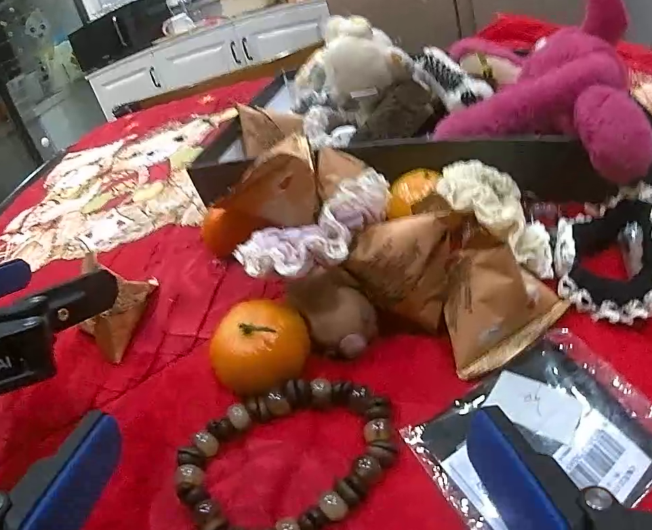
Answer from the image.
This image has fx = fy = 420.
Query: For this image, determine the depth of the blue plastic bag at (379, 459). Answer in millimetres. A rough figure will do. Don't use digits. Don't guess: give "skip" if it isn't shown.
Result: skip
Query: Point to a tangerine. Don't guess: give "skip" if it isn't shown.
Result: (259, 345)
